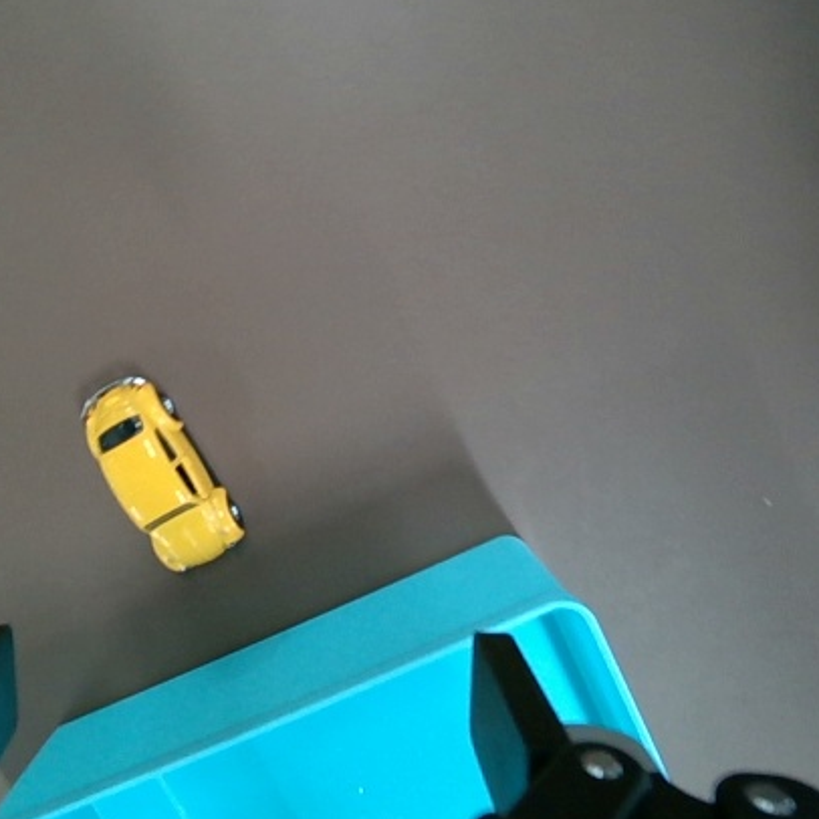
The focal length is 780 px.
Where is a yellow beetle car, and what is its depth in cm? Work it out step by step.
Position in the image: (156, 471)
Edge pixels: (105, 386), (212, 559)
Span in pixels = √((212 - 105)² + (559 - 386)²) = 203 px
Real span ≈ 10.7 cm
Depth = focal length × real span / span in pixels = 780 × 10.7 / 203 = 41.1 cm
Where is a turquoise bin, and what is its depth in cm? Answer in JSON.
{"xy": [321, 735], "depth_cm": 45.6}
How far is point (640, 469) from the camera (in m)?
0.416
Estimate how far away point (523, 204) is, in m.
0.394
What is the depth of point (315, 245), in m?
0.402
